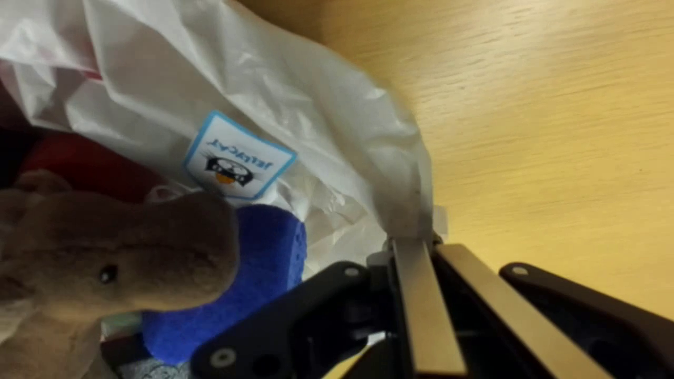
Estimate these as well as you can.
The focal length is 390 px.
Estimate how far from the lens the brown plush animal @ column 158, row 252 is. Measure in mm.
Approximately 120 mm.
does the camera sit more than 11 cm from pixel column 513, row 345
no
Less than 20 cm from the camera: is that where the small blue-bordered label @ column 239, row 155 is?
yes
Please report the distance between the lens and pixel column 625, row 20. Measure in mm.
The camera is 181 mm from pixel column 625, row 20.
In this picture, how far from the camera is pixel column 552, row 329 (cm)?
Maybe 8.5 cm.
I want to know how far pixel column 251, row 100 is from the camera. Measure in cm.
Its depth is about 11.7 cm.
